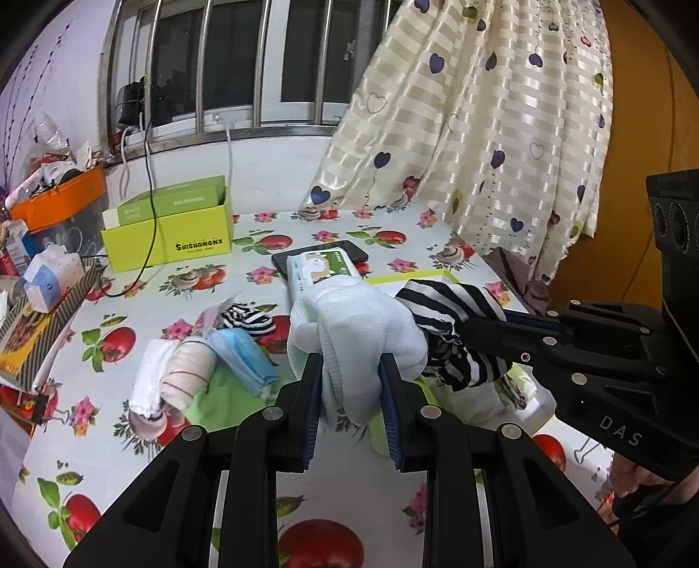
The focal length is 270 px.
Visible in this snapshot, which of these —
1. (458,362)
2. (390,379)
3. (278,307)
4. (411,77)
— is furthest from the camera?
(411,77)

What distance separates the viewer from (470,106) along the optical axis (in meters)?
0.519

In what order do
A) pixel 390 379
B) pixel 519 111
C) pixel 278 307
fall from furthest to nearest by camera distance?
pixel 519 111 > pixel 278 307 > pixel 390 379

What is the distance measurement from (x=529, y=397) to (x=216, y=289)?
17.56 inches

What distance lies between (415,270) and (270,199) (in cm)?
38.6

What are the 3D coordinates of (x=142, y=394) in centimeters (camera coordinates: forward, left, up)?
(20.1, 21.0, -10.3)

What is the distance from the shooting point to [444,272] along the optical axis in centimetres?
41.5

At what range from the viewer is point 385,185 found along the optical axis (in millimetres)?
617

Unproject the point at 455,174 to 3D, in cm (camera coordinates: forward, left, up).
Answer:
(64.3, -29.7, 32.6)

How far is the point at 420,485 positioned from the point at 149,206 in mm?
547

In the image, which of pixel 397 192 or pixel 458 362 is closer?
pixel 458 362

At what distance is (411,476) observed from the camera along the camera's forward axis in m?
0.195

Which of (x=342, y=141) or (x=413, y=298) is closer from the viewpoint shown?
(x=413, y=298)

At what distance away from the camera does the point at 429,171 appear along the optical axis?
1.968 feet

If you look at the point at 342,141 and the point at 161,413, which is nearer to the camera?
the point at 161,413

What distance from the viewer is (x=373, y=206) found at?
0.673 meters

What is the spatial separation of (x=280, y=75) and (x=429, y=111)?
37.0cm

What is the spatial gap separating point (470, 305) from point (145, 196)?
21.41 inches

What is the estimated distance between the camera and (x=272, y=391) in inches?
9.78

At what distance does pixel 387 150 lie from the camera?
53.6 centimetres

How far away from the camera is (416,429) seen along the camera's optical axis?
0.073m

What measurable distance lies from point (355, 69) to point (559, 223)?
2.635 ft

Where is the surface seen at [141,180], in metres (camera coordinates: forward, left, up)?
(0.473, 0.507, 0.279)
